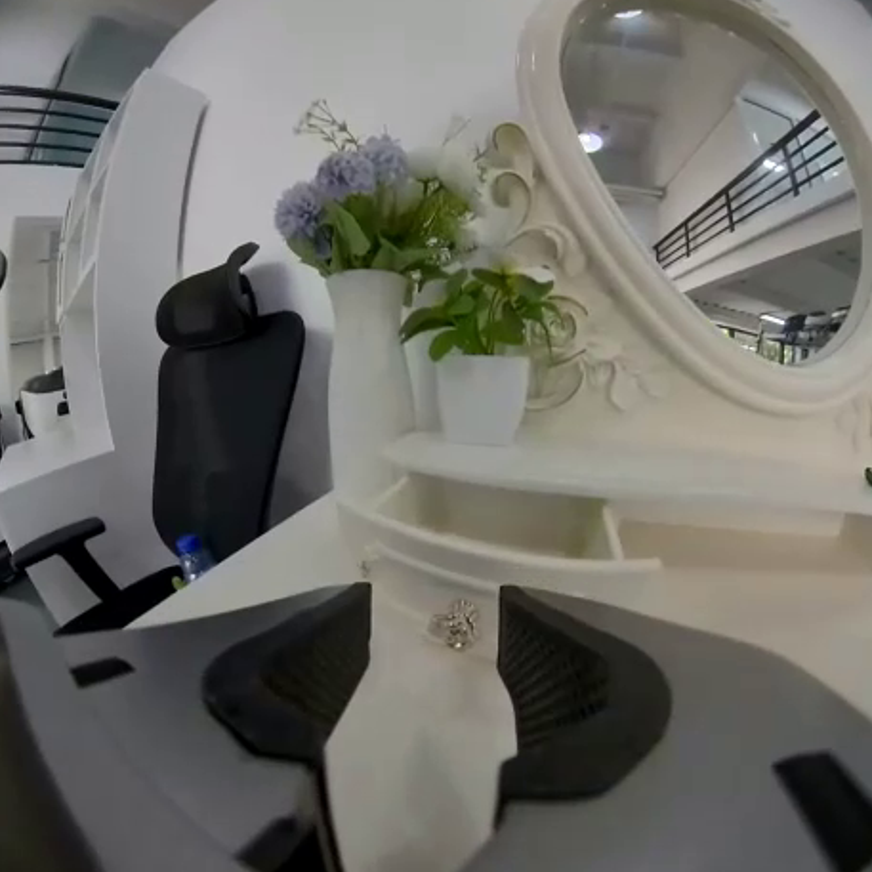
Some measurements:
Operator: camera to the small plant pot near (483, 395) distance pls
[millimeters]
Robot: 201 mm
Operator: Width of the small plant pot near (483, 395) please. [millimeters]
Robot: 63 mm
